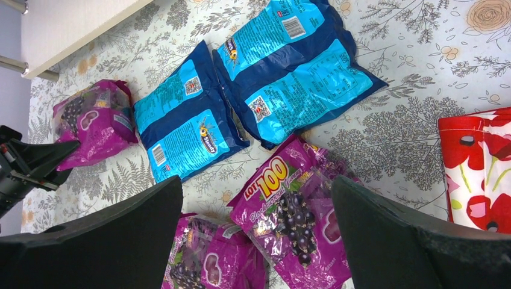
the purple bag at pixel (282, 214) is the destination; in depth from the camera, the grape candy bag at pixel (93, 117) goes closer
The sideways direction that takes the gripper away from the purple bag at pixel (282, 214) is left.
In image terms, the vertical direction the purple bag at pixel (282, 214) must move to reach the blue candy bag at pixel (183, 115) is up.
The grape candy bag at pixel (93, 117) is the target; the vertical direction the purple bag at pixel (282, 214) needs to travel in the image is up.
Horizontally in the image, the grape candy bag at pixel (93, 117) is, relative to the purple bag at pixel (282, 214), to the left.
